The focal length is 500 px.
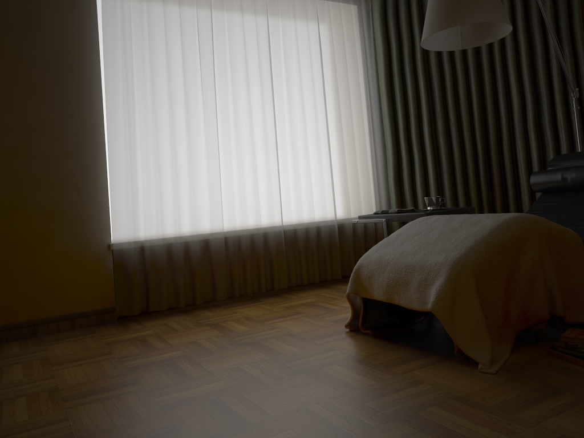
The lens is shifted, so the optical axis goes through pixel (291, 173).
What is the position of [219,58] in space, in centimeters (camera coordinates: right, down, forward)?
(-50, -79, 347)

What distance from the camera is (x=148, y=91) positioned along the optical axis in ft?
10.5

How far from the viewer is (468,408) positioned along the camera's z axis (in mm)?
1458

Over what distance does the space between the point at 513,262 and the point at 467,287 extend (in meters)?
0.28

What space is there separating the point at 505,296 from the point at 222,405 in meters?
1.12

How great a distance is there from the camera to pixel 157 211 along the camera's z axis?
3.14 m

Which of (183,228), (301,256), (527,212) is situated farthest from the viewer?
(301,256)

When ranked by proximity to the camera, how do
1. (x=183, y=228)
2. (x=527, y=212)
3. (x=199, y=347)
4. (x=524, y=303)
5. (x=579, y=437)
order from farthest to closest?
(x=183, y=228)
(x=527, y=212)
(x=199, y=347)
(x=524, y=303)
(x=579, y=437)

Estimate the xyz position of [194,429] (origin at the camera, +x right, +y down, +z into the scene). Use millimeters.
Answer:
(-284, 747, 1469)

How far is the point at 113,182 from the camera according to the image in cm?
305

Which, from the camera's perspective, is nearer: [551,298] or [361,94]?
[551,298]

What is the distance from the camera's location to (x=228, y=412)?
158 centimetres

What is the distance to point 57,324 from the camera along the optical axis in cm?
290

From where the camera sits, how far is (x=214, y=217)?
10.9ft

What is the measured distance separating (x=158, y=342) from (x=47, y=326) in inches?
32.6

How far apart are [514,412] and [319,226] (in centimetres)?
242

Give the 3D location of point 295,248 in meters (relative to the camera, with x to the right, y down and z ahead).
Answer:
(0.02, 0.55, 3.65)

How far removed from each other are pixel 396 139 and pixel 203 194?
164 centimetres

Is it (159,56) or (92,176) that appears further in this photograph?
(159,56)

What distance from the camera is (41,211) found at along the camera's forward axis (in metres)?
2.92

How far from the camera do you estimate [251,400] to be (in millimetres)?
1653

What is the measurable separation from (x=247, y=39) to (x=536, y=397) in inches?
113

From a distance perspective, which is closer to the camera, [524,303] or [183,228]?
[524,303]
